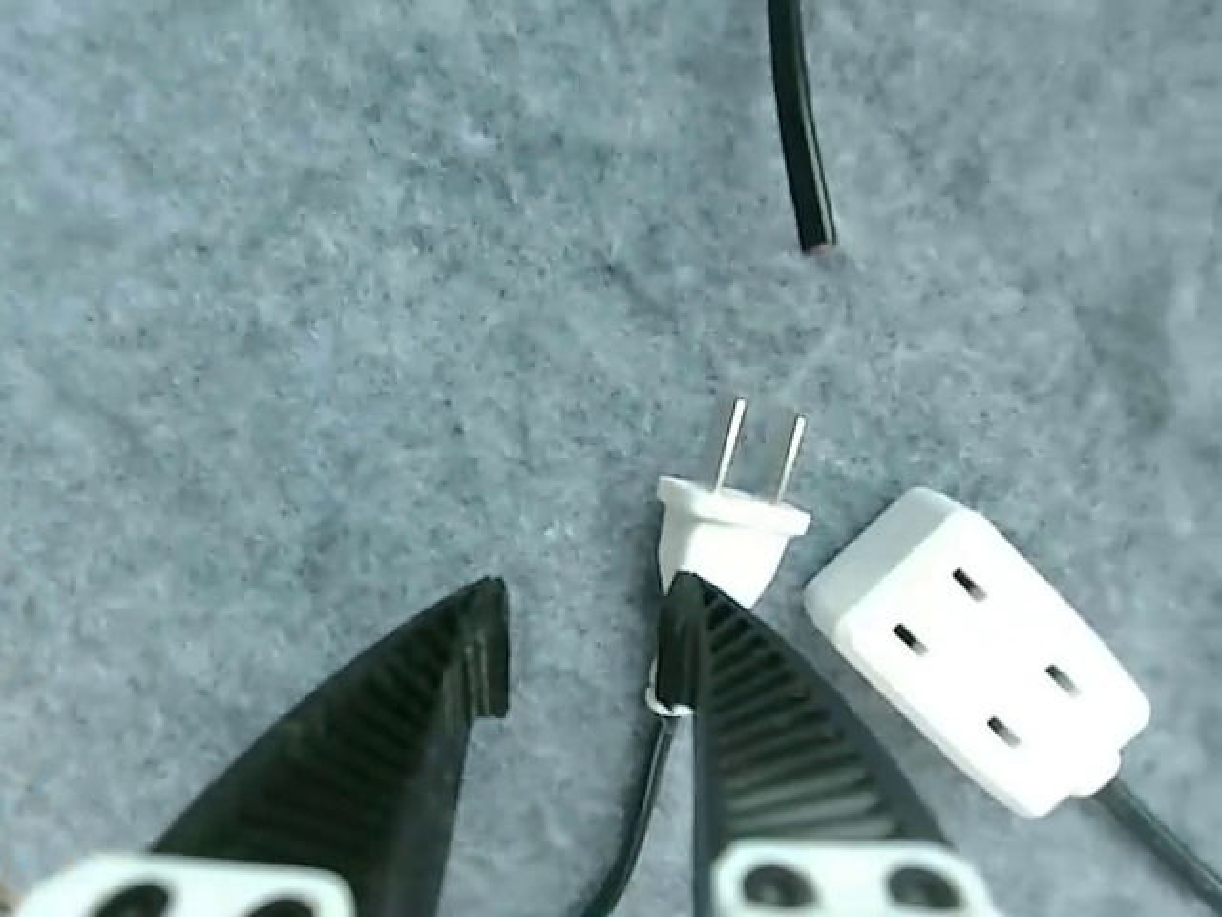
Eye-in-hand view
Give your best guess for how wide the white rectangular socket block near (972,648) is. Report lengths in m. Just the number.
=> 0.03
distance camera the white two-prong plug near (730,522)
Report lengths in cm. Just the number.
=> 15
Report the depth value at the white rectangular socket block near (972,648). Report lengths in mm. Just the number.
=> 139
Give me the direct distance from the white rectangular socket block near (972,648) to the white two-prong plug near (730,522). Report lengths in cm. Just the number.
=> 4
